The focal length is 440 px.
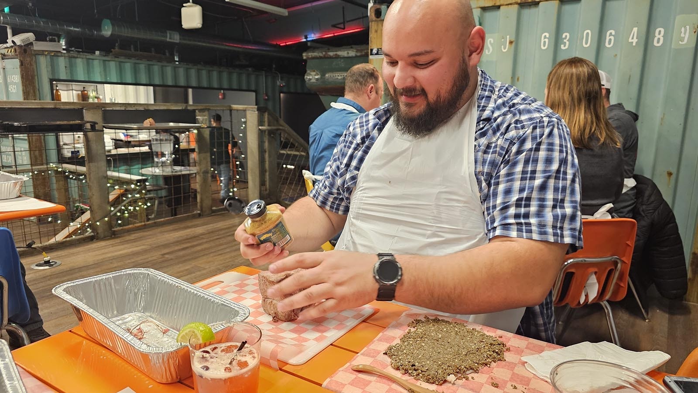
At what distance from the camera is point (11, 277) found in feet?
6.55

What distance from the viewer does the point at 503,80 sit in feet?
12.3

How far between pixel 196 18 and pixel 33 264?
4.54 meters

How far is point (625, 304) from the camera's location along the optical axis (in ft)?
11.3

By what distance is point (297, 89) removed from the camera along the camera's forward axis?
13391 mm

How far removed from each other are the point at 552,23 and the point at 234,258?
353 cm

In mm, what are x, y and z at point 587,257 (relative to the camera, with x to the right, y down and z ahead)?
(1202, 305, 2225)

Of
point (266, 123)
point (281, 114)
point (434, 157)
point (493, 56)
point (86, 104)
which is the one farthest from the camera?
point (281, 114)

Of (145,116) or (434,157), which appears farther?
(145,116)

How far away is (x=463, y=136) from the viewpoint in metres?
1.45

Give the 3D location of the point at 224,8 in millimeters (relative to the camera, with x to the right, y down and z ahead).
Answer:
(-2997, -4525, 10641)

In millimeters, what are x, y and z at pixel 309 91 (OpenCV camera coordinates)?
(-1236, -3241, 13688)

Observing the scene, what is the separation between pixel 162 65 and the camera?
33.7ft

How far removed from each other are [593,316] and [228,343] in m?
3.18

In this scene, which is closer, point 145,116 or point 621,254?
point 621,254

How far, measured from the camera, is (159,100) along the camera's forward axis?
1262 cm

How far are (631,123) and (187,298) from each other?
9.96 ft

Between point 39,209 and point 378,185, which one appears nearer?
point 378,185

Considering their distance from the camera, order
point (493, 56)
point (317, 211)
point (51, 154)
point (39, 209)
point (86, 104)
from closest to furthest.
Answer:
point (317, 211), point (39, 209), point (493, 56), point (86, 104), point (51, 154)

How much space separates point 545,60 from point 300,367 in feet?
11.1

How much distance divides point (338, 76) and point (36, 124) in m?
4.98

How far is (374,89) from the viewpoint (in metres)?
3.74

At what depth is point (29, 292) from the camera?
8.56 feet
